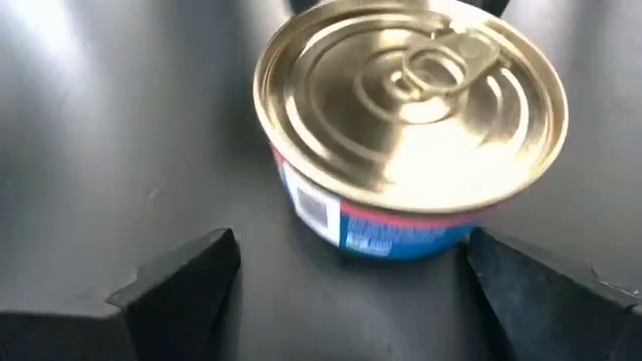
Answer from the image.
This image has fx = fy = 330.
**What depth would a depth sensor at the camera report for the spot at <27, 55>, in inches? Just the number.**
6.1

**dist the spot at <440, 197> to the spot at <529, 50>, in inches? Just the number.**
2.1

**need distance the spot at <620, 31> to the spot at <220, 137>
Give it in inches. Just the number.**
8.1

